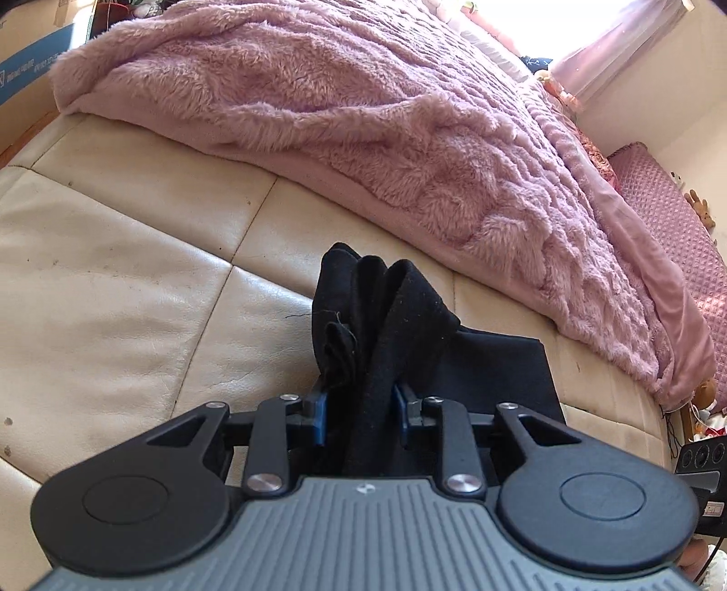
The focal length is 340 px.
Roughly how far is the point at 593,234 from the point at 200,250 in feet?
2.420

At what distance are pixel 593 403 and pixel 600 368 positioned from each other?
9.2 cm

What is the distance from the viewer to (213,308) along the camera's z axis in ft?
0.617

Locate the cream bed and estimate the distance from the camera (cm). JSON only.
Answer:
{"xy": [114, 282], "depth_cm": 15.7}

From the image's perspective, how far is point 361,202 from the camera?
287mm

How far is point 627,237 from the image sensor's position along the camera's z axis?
75.4 centimetres

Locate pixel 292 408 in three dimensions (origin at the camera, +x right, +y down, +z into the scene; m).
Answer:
(-0.022, 0.033, 0.099)

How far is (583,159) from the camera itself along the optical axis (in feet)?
3.036

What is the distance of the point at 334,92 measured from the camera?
0.268 m

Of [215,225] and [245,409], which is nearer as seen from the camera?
[245,409]

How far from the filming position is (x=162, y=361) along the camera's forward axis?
0.513ft

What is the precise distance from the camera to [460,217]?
324mm

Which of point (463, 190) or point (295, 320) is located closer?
point (295, 320)

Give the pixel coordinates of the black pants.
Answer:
[390, 319]

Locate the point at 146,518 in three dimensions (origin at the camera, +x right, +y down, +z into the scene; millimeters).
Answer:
(-39, 39, 42)

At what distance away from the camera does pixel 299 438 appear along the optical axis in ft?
0.308

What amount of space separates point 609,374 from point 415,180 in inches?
18.59

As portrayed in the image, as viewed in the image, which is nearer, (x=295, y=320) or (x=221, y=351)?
(x=221, y=351)

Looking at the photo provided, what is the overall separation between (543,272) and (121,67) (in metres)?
0.494
